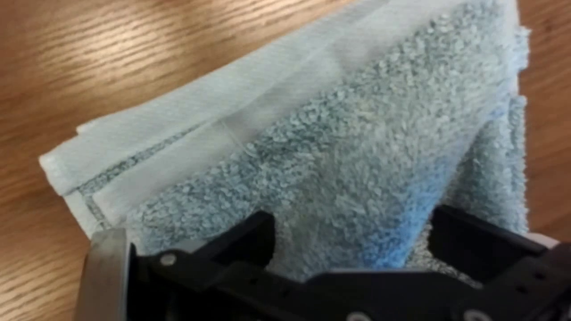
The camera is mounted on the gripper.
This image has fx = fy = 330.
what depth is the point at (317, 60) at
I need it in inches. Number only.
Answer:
5.2
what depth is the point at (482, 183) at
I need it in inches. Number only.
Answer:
5.5
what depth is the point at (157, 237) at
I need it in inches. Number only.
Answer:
5.3
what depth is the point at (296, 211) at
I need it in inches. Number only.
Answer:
5.5
